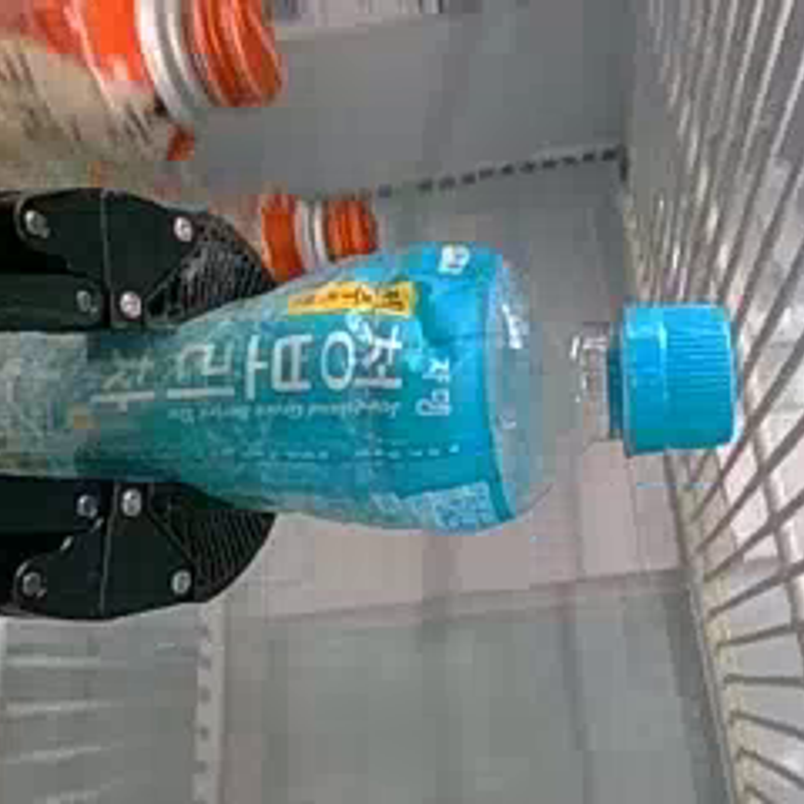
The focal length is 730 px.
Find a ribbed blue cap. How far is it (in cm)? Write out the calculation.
Location: (678, 363)
Endpoints: (675, 308), (681, 448)
Size in the image = √((681 − 675)² + (448 − 308)²) = 140 px
Real size ≈ 2.7 cm
Depth = focal length × real size / size in the image = 730 × 2.7 / 140 = 14.1 cm
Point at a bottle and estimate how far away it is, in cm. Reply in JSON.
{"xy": [366, 396], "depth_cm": 12.5}
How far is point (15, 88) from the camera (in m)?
0.214
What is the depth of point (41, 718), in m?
0.278
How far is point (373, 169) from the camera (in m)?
0.482
